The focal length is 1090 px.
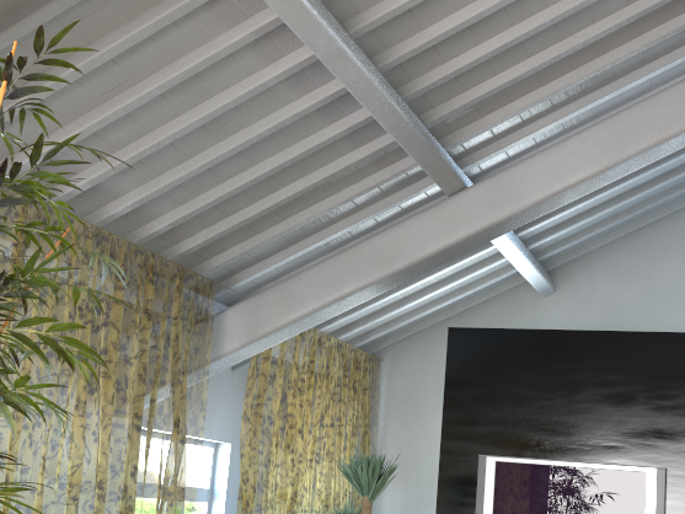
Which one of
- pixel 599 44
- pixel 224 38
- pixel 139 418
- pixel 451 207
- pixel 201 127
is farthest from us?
pixel 139 418

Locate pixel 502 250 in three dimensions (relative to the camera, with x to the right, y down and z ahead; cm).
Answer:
(123, -5, 844)

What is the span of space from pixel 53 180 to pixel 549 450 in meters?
5.58

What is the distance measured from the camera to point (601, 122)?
6.84 metres

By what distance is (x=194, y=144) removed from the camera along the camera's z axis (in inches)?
233

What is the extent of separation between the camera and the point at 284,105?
19.3 feet

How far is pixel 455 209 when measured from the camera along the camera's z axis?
704 cm

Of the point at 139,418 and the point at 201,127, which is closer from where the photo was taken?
the point at 201,127

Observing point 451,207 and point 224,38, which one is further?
point 451,207

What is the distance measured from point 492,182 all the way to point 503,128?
0.38 m

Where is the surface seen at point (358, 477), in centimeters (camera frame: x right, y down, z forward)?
(11, 147, 721)

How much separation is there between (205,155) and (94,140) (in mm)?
699

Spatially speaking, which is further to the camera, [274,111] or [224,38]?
[274,111]

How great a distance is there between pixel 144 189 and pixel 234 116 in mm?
717

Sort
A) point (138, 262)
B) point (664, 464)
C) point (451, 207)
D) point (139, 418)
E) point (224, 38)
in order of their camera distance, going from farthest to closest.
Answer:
point (139, 418) → point (138, 262) → point (664, 464) → point (451, 207) → point (224, 38)

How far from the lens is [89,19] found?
4.67 meters

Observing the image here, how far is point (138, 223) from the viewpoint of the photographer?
650cm

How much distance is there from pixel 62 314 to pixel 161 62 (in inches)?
219

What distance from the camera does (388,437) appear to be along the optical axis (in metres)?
10.3

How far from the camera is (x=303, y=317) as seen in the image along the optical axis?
7.28 meters

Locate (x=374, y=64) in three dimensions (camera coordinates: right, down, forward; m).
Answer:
(0.17, -1.01, 5.76)

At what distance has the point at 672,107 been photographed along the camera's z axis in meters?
6.70

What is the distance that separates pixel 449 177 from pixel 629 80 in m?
1.32
